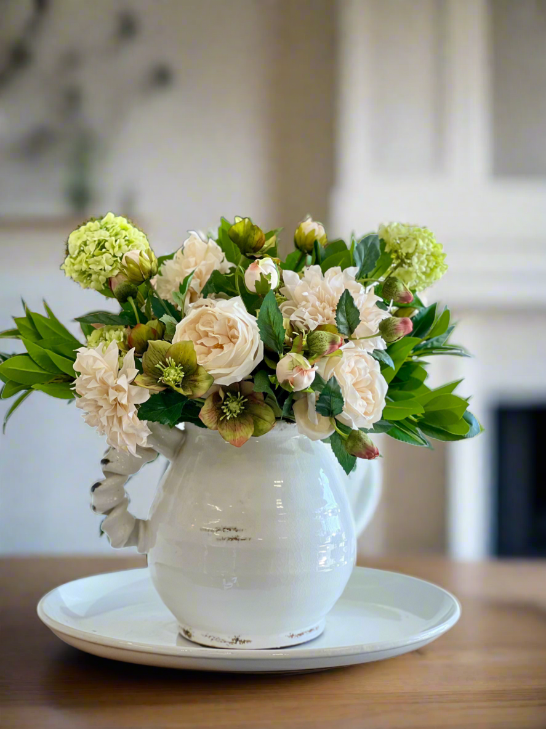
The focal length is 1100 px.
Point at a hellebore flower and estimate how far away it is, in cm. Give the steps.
Position in the image: (173, 369)
Edges: (142, 358), (212, 382)
Size in pixels = √((212 − 142)² + (382 − 358)²) = 74 px
Actual size ≈ 6.3 cm
Distance from the camera = focal length × actual size ÷ size in pixels = 1100 × 6.3 ÷ 74 = 93.6 cm
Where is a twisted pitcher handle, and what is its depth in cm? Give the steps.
Position in the image: (117, 480)
Edges: (108, 540), (156, 423)
Size in pixels = √((156 − 108)² + (540 − 423)²) = 126 px
Actual size ≈ 12.3 cm
Distance from the camera = focal length × actual size ÷ size in pixels = 1100 × 12.3 ÷ 126 = 107.4 cm
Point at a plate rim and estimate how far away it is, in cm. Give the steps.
Position in the image: (252, 653)
Edges: (39, 618), (447, 630)
Size in pixels = √((447 − 39)² + (630 − 618)²) = 408 px
Actual size ≈ 36.6 cm
Distance from the camera = focal length × actual size ÷ size in pixels = 1100 × 36.6 ÷ 408 = 98.7 cm
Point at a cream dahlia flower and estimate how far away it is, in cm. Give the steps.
Position in the image: (111, 395)
Edges: (92, 349), (133, 454)
Size in pixels = √((133 − 92)² + (454 − 349)²) = 113 px
Actual size ≈ 9.7 cm
Distance from the camera = focal length × actual size ÷ size in pixels = 1100 × 9.7 ÷ 113 = 94.4 cm
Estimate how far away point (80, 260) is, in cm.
102.0
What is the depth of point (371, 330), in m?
0.969
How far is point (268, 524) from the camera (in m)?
1.017
